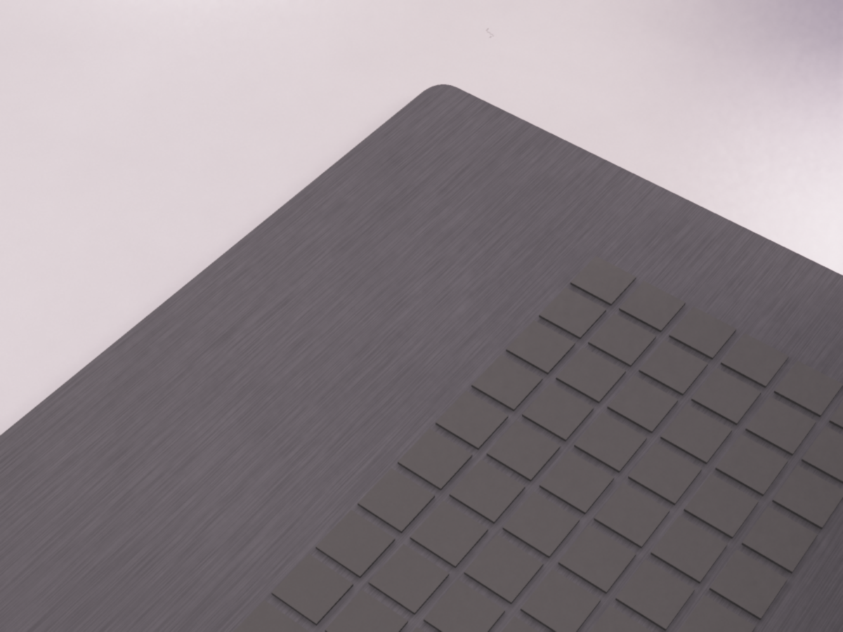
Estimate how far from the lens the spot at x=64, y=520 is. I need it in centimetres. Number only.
41.0
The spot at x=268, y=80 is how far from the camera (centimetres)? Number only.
56.9
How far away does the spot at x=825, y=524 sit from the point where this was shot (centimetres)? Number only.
41.7
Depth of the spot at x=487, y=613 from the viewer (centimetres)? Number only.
39.3
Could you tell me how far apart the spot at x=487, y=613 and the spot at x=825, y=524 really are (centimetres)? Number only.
10.4
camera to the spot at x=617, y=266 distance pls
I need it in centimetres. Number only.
48.7
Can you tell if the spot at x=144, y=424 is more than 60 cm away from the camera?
no
